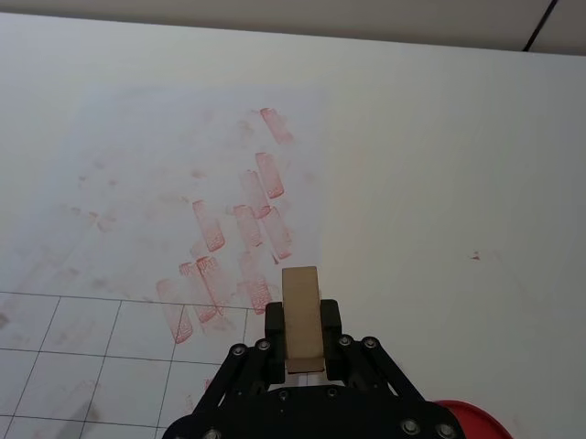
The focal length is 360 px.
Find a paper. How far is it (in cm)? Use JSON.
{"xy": [179, 197], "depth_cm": 25.4}
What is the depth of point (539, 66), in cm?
30.1
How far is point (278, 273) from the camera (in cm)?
22.8
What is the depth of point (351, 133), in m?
0.275
